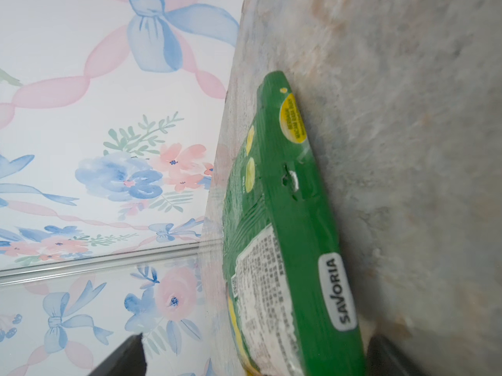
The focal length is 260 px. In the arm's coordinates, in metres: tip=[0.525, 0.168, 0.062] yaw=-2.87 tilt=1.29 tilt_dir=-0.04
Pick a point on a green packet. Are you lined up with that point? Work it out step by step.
Green packet: at (290, 302)
Where the gripper would land if it went straight down: (281, 344)
Offset right in the image ≈ 0.001 m
Offset up in the image ≈ 0.015 m
Image right, in the arm's axes = (cos(yaw), sin(yaw)) = (cos(-2.87), sin(-2.87)) = (-0.963, -0.268)
Image up, in the arm's axes = (-sin(yaw), cos(yaw)) = (0.268, -0.963)
Move = offset right × image right + offset up × image up = 0.001 × (-0.963, -0.268) + 0.015 × (0.268, -0.963) = (0.003, -0.015) m
Target = tip + move = (0.525, 0.168) + (0.003, -0.015) = (0.528, 0.153) m
Distance to move = √(0.003² + (-0.015)²) = 0.015 m
Lined up (within 0.02 m)? 0.015 < 0.02, so yes
